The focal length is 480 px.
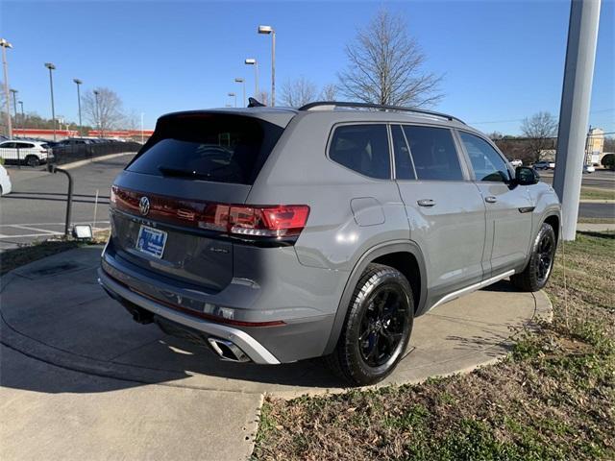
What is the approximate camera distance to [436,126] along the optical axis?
13.1 ft

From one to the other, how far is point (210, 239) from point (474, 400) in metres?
1.99

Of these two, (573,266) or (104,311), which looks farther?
(573,266)

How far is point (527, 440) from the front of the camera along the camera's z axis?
8.84 ft

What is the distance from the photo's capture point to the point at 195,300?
2689 mm

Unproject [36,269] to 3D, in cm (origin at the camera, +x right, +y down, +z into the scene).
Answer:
(-335, 48, 588)

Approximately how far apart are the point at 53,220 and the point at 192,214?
9.91m

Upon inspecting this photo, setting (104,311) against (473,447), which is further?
(104,311)

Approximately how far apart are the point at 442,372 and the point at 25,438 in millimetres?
2697

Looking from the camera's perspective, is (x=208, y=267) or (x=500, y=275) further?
(x=500, y=275)

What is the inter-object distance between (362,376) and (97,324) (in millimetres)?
2473

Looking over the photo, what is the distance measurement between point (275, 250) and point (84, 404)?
65.2 inches

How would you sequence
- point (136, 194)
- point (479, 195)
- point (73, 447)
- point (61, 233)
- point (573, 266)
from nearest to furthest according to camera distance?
point (73, 447) → point (136, 194) → point (479, 195) → point (573, 266) → point (61, 233)

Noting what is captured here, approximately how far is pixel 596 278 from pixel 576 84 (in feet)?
13.1

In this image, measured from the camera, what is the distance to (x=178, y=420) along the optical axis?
112 inches

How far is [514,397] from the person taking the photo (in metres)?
3.16

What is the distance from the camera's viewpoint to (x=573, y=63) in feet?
27.9

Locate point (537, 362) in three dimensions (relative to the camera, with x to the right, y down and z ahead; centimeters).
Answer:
(177, 102, 366)

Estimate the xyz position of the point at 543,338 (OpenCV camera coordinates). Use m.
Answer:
(2.01, 0.92, 4.06)

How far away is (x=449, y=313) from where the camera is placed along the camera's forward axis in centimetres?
478

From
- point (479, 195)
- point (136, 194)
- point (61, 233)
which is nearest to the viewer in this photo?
point (136, 194)

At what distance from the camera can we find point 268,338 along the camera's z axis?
104 inches

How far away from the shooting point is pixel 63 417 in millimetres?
2867
